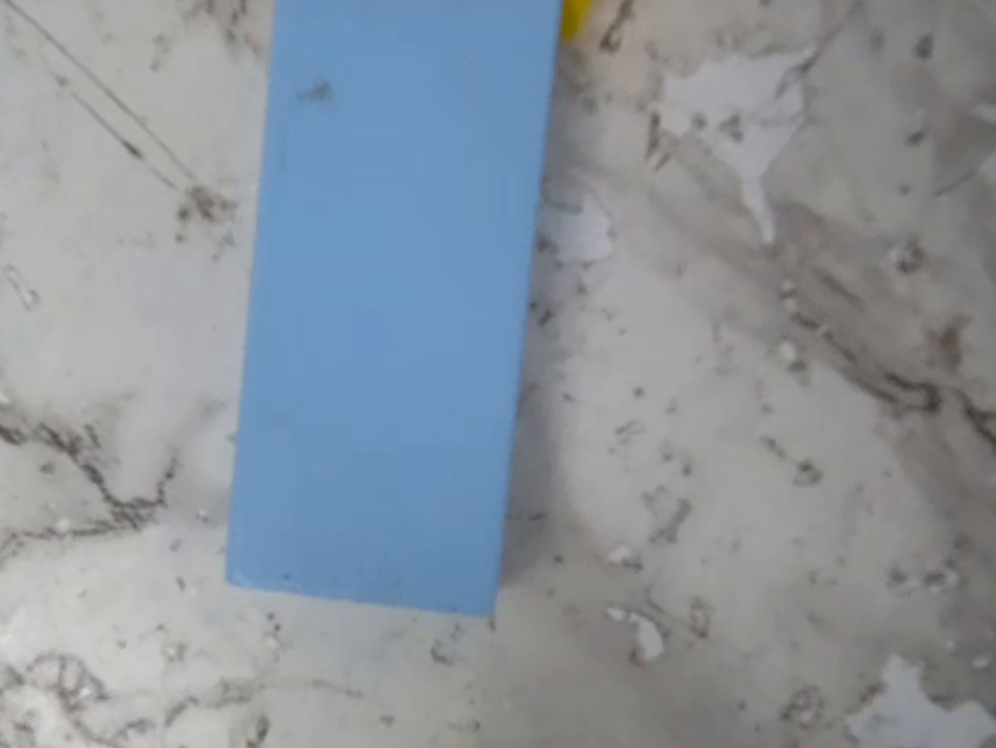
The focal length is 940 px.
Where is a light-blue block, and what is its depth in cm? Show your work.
Location: (410, 76)
Opposite edges: (253, 268), (527, 298)
Span in pixels = √((527 − 253)² + (298 − 268)²) = 276 px
Physical span ≈ 2.8 cm
Distance from the camera = focal length × physical span / span in pixels = 940 × 2.8 / 276 = 9.5 cm
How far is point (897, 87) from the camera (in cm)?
10.7
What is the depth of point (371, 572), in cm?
9.8
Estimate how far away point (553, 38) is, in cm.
9.4
